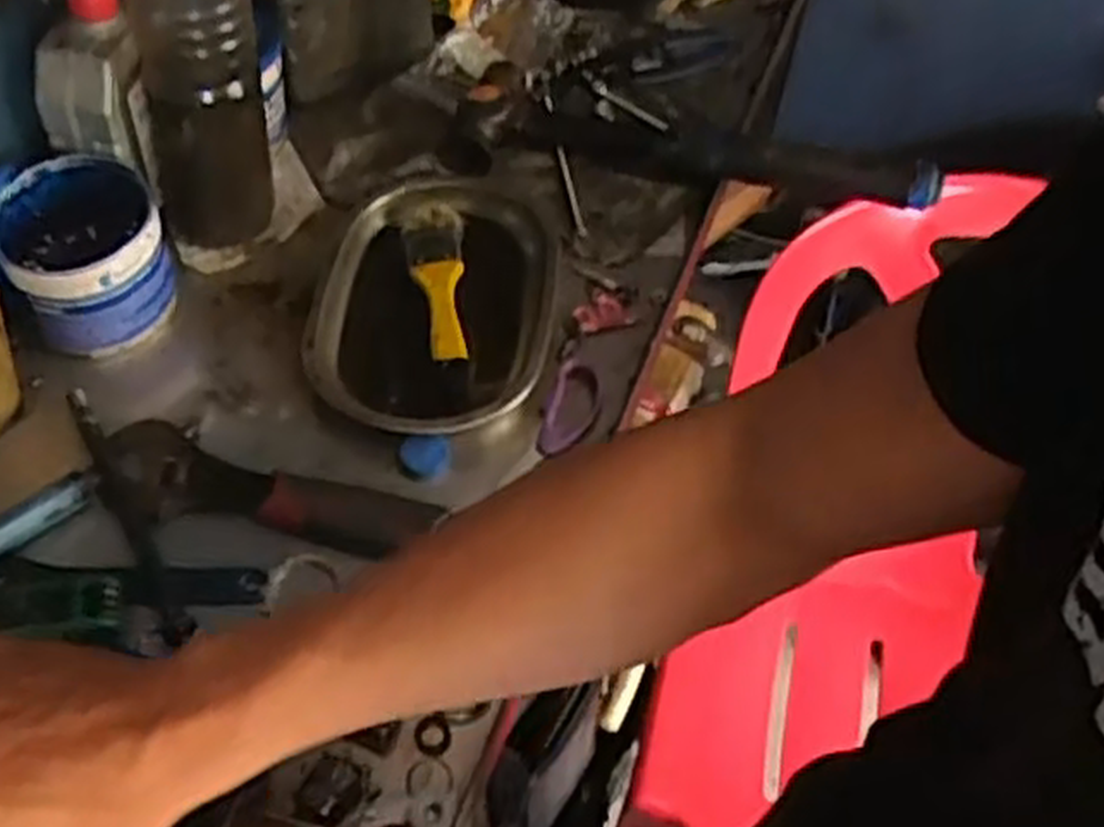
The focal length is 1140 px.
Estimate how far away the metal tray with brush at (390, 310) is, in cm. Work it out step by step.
Opposite edges: (305, 328), (554, 328)
Physical span across the line of sight ~ 17.2 cm
Span in the image = 554 - 305 = 249 px
Distance = focal length * physical span / span in the image = 1140 * 17.2 / 249 = 78.7 cm
